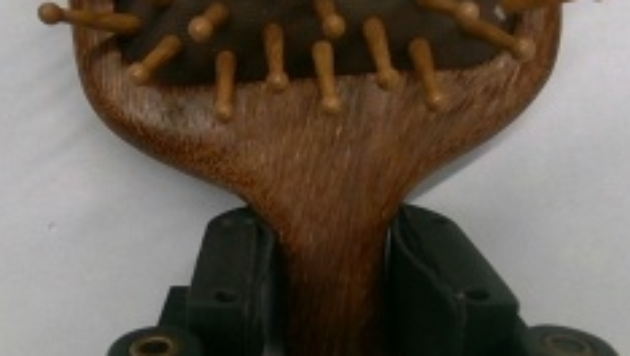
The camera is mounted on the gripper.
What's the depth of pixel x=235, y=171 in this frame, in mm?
84 mm from the camera.
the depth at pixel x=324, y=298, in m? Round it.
Close to 0.08 m.
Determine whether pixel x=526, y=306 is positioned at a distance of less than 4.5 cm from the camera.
No
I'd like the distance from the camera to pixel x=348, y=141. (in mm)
85 mm or so.
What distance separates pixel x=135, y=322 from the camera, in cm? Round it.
11 cm, roughly.
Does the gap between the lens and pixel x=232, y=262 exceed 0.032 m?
Yes
